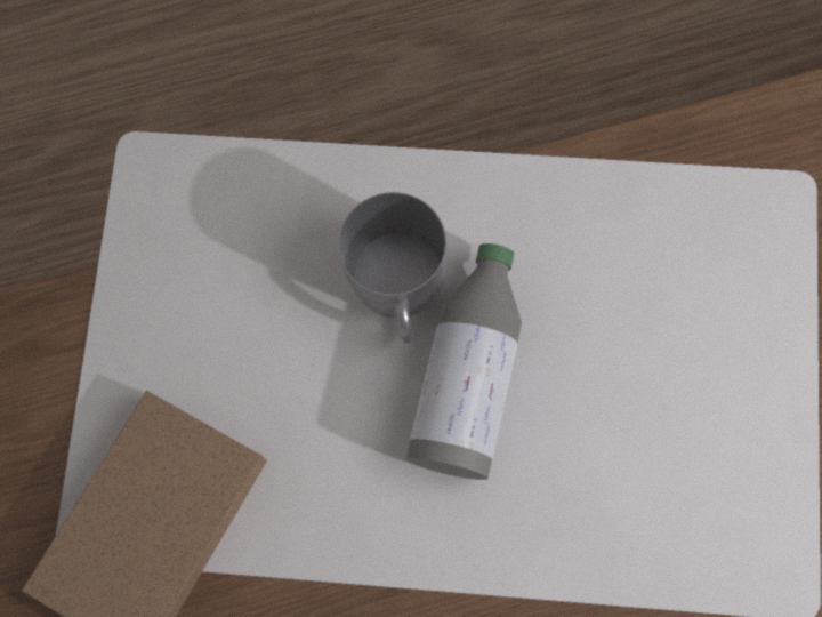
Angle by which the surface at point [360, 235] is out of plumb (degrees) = 4°
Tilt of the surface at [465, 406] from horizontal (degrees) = 8°
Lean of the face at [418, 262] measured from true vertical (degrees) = 90°
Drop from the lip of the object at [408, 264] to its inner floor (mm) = 83 mm
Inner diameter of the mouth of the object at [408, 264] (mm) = 82 mm
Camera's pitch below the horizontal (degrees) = 74°
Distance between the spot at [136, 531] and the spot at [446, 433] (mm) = 255 mm
